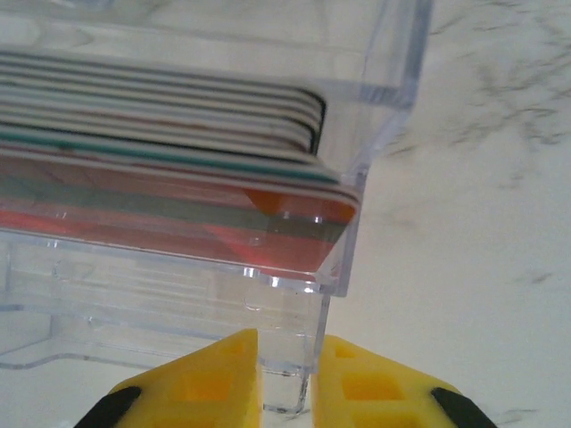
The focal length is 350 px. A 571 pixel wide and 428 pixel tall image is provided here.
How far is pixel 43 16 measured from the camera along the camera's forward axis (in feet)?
0.428

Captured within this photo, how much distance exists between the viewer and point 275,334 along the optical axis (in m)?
0.131

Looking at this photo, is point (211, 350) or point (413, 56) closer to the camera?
point (211, 350)

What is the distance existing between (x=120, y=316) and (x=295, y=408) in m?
0.075

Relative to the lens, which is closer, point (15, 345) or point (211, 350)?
point (211, 350)

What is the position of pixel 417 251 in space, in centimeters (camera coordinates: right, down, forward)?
(4.9, 1.3, 13.0)

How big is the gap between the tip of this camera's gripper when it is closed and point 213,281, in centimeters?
4.7

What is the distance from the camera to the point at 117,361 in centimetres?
13.6

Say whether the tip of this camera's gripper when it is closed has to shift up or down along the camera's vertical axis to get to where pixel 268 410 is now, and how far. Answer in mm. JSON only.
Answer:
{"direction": "down", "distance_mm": 40}

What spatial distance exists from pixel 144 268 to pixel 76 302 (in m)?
0.030

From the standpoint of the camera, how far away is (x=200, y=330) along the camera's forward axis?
132 millimetres

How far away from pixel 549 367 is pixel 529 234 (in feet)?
0.166

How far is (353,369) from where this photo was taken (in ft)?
0.231

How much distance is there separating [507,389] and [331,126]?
11.9 cm

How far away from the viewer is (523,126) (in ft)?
0.410

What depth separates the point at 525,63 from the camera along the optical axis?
124mm

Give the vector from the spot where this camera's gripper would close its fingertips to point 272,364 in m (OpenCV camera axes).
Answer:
(-0.005, 0.020, 0.039)

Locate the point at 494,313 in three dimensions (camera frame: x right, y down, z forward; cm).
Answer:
(7.8, 3.6, 13.0)

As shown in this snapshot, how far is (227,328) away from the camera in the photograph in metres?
0.131

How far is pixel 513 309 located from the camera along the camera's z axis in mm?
129

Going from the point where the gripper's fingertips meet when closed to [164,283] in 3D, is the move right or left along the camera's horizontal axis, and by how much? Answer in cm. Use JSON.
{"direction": "left", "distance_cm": 4.5}

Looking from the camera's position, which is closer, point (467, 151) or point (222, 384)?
point (222, 384)

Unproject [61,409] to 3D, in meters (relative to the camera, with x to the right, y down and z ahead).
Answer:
(-0.090, 0.078, 0.140)

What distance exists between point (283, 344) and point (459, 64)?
0.120 m

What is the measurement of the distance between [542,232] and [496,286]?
26 mm
